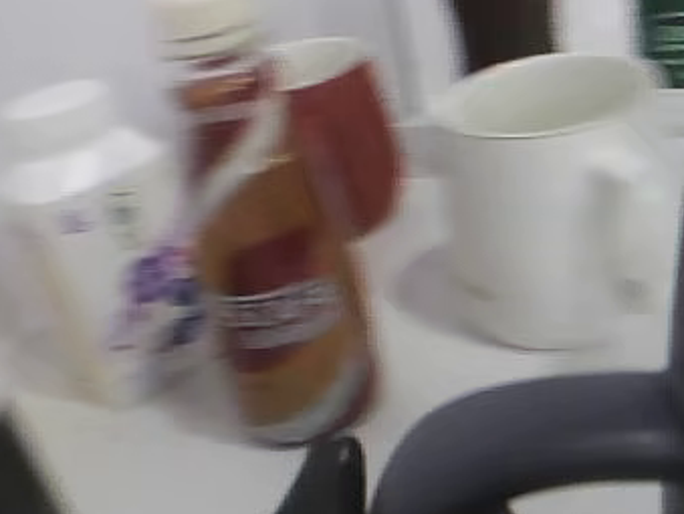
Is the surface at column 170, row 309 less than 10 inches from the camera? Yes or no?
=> No
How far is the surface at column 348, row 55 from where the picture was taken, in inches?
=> Approx. 19.6 inches
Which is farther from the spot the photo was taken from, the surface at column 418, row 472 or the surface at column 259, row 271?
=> The surface at column 259, row 271
